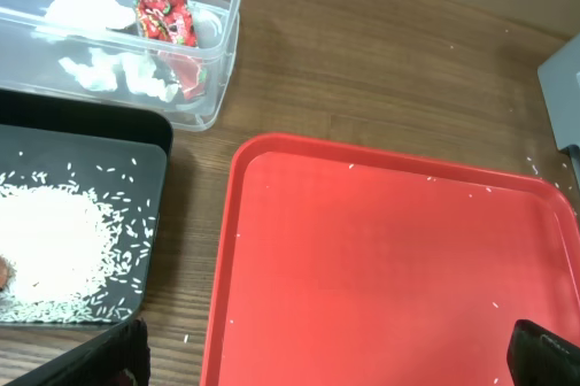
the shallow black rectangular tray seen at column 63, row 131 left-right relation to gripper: left
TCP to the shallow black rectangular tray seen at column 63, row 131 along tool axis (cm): 26.0
